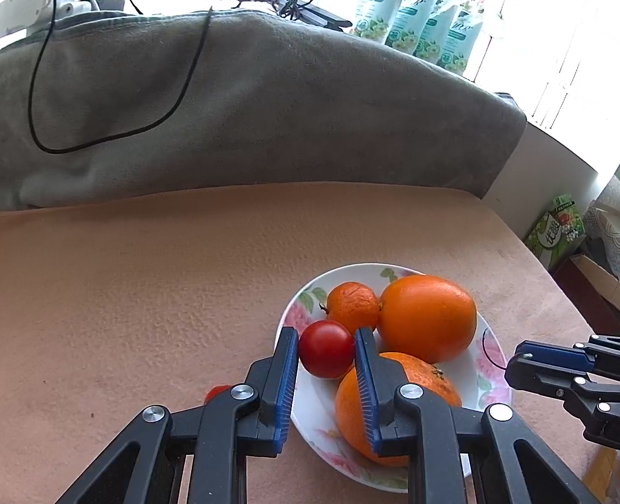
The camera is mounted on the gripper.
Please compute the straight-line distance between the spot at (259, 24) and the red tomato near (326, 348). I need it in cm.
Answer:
Roughly 26.2 cm in a straight line.
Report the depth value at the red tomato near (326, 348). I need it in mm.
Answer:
The red tomato near (326, 348) sits about 109 mm away.
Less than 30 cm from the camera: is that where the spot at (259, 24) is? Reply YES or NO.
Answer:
YES
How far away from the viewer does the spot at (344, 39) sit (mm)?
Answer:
Looks like 236 mm.
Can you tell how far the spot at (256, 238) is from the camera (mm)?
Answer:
I'd estimate 277 mm.
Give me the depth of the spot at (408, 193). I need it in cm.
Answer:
It's 39.3 cm away.
